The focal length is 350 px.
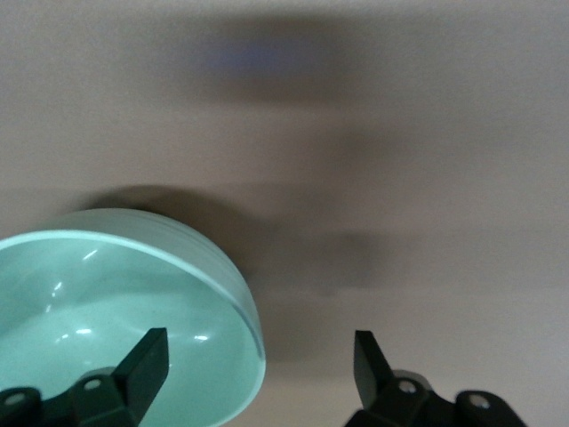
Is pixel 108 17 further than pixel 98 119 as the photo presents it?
No

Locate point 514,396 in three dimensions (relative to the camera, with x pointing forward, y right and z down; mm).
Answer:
(257, 171, 137)

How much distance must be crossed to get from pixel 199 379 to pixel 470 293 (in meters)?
0.166

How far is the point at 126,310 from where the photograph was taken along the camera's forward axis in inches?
7.72

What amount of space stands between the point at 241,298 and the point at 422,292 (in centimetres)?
12.2

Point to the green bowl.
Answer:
[116,303]

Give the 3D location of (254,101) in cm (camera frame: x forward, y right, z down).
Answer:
(15.3, -1.4, -5.0)

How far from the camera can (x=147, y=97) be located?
15.2cm

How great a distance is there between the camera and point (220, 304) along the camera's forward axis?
0.630 ft

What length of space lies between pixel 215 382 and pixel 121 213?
105mm

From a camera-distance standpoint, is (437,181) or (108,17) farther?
(437,181)

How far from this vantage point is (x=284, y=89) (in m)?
0.150

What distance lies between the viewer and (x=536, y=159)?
0.164 meters

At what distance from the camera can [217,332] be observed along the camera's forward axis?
19.5 centimetres

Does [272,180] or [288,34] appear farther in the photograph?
[272,180]

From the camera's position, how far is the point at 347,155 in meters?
0.164

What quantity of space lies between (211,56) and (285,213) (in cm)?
8.2

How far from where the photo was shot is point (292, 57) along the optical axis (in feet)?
0.470
